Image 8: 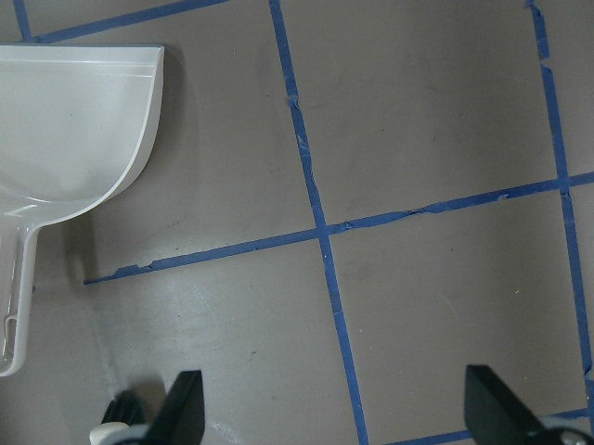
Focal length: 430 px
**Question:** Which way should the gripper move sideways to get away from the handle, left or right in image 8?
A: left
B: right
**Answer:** B

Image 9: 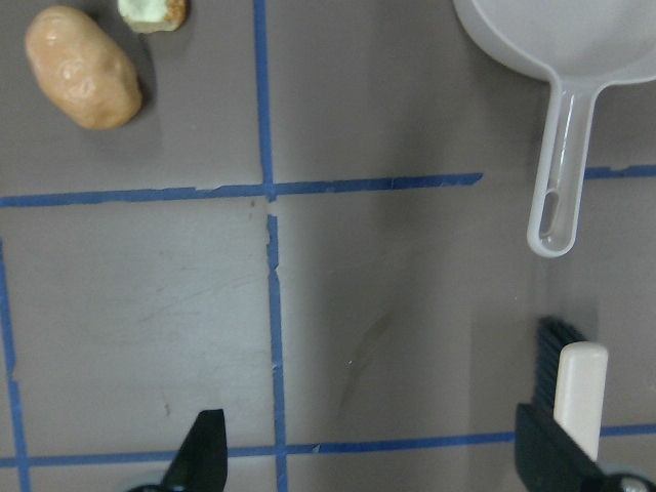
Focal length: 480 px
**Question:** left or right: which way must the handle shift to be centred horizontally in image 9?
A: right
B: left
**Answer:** B

